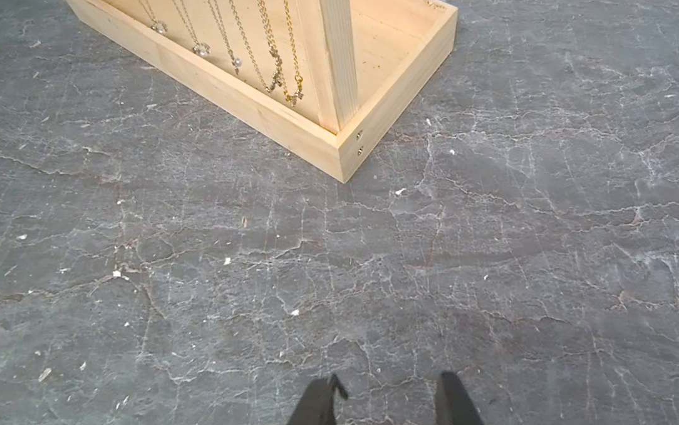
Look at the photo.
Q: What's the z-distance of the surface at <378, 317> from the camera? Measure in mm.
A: 240 mm
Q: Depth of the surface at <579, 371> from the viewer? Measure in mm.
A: 215 mm
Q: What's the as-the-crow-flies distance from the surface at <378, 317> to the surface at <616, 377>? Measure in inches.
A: 5.0 in
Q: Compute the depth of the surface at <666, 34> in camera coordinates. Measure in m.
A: 0.327 m
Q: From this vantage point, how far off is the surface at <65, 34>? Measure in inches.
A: 15.5 in
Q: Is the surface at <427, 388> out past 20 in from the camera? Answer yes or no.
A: no
